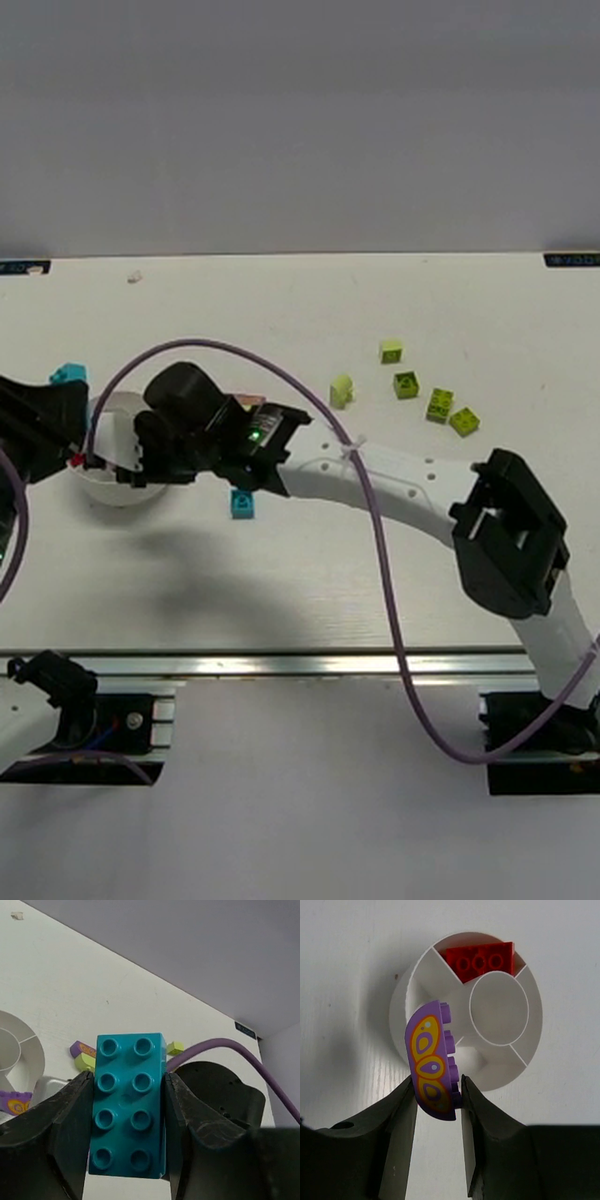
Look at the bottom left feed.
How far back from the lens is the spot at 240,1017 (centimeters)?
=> 102.8 cm
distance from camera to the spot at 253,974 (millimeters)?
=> 858 mm
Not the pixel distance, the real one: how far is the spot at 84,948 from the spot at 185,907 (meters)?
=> 0.253 m
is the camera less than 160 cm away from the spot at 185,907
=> yes
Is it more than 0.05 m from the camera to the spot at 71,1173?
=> yes
